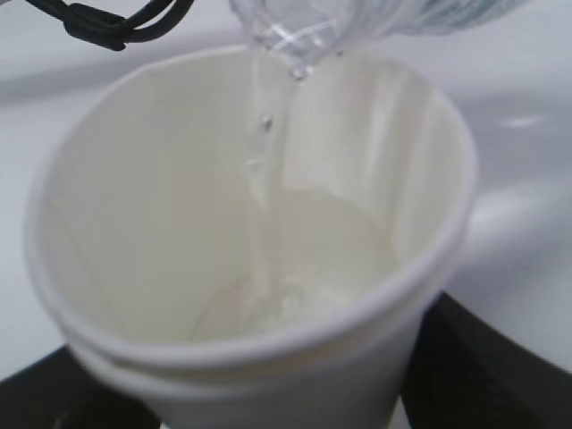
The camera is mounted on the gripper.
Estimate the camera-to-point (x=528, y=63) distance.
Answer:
Somewhere near 0.311 m.
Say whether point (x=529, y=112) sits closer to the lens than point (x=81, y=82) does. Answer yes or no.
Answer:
Yes
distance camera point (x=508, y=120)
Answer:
0.261 m or so.
